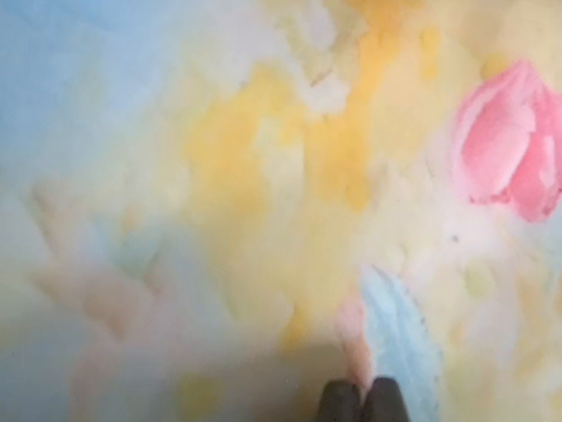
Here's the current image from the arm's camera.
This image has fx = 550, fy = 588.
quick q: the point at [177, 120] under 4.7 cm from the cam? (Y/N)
N

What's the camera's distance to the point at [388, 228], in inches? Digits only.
4.0

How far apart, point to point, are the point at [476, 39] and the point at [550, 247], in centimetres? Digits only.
4.3

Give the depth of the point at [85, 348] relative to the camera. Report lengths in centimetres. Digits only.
8.9

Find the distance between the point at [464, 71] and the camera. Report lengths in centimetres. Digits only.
10.5

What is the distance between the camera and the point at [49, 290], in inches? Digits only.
3.4

